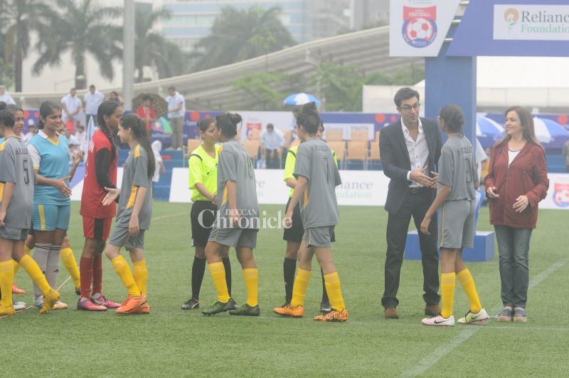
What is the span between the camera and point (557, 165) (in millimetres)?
27734

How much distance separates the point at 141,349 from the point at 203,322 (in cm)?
116

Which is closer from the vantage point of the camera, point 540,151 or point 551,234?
point 540,151

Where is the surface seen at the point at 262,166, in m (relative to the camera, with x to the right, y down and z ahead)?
(-0.66, -0.65, 27.36)

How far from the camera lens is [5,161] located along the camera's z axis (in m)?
7.95

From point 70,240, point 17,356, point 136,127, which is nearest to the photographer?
point 17,356

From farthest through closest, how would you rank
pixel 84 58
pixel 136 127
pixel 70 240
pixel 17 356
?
1. pixel 84 58
2. pixel 70 240
3. pixel 136 127
4. pixel 17 356

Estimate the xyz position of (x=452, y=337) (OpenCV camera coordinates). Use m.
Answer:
(1.35, 1.19, 7.42)

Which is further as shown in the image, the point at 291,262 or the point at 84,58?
the point at 84,58

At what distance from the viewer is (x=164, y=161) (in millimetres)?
27688

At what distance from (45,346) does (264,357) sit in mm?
1696

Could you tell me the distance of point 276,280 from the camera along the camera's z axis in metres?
10.6

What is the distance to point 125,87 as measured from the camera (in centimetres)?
2694

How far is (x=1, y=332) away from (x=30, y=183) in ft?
4.53

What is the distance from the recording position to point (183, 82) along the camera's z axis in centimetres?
5356

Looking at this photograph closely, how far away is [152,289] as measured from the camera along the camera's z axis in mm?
9891

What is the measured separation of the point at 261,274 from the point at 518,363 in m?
5.05

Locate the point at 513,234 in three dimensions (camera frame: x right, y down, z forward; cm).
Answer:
(205, 41, 829)

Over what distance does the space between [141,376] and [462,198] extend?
324cm

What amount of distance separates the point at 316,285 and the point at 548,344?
143 inches

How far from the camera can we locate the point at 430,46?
473 inches

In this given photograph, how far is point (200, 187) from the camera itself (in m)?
8.72
